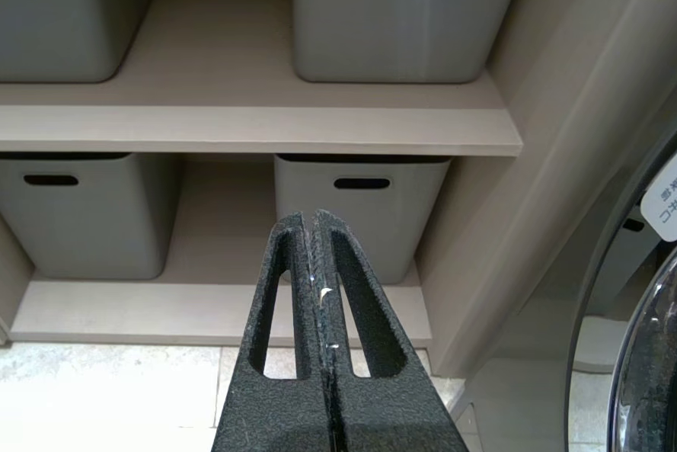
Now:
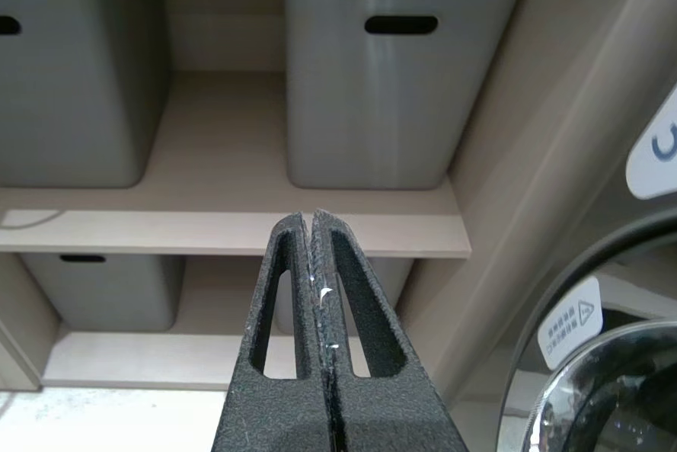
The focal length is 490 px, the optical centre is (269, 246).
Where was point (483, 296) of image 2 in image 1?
[540, 198]
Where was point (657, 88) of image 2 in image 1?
out of view
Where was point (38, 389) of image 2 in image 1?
[6, 344]
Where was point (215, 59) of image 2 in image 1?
out of view
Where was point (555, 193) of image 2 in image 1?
[660, 21]
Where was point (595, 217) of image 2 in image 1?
out of view
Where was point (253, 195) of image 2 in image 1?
[252, 91]
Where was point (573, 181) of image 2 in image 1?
out of view
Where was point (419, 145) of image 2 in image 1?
[458, 14]
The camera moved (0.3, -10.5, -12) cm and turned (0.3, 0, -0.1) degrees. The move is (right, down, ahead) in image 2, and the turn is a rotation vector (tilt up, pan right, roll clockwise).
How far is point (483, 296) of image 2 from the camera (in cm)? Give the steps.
Match in image 1: (540, 198)
Lens distortion: small
With the camera's turn undone = (540, 198) rotated by (-0.3, 0, 0.1) degrees = (540, 201)
Parallax in y = 201 − 296 = -95 px
Pixels from centre = 201 − 246 = -45 px
Depth = (focal length × move down − pixels from centre × move ahead) ÷ parallax = (490 × (-10.5) − (-45) × (-12)) ÷ (-95) = (-5145 − 540) ÷ (-95) = -5685 ÷ (-95) = 59.8 cm
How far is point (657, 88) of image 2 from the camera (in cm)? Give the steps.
Match in image 1: out of view, so can't triangulate
Depth by eye ≈ 33.2 cm
